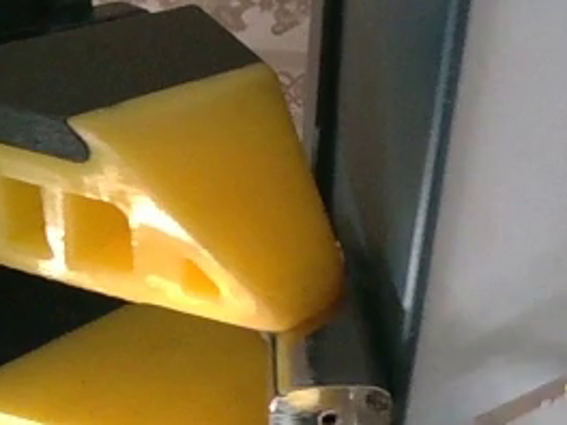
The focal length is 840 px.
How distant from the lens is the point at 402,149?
10.4cm

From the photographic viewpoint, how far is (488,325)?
10.6 cm

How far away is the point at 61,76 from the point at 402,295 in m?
0.058

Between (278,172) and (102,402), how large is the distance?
0.051 m

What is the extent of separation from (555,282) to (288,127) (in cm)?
4.5

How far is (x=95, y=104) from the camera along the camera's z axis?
11.4 cm

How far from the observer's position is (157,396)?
0.465 ft

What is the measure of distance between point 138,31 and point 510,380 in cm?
8.0

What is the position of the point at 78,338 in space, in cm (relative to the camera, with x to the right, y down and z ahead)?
(-3.6, 2.2, 15.7)

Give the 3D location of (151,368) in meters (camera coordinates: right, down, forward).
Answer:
(-0.022, 0.027, 0.148)

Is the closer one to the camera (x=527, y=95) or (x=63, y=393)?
(x=527, y=95)

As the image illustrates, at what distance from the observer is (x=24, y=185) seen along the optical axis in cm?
12.1

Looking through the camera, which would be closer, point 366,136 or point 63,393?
point 366,136

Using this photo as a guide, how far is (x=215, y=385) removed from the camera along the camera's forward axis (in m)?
0.143

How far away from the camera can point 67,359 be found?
0.497 feet

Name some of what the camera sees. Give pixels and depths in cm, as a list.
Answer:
- key (514, 406): 11.4 cm

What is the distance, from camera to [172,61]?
0.129 meters

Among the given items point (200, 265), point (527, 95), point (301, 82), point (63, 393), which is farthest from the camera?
point (301, 82)
